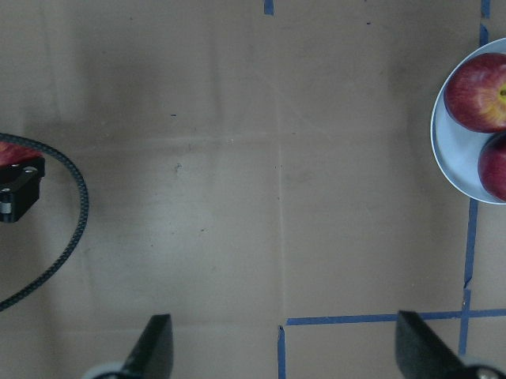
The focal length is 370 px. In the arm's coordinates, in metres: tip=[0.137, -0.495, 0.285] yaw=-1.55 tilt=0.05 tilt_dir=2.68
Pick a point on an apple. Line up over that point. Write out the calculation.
Apple: pixel (475, 91)
Where the gripper would land: (271, 205)
Error right in the image ≈ 0.195 m
Error up in the image ≈ 0.122 m
Image right, in the arm's axes = (cos(yaw), sin(yaw)) = (cos(-1.55), sin(-1.55)) = (0.021, -1.000)
Image up, in the arm's axes = (-sin(yaw), cos(yaw)) = (1.000, 0.021)
Move = error right * image right + error up * image up = 0.195 * (0.021, -1.000) + 0.122 * (1.000, 0.021) = (0.126, -0.192) m
New position = tip + move = (0.137, -0.495) + (0.126, -0.192) = (0.263, -0.687) m
Length of the move = sqrt(0.126^2 + (-0.192)^2) = 0.230 m
Lined up already (within 0.02 m)? 0.230 >= 0.02, so no
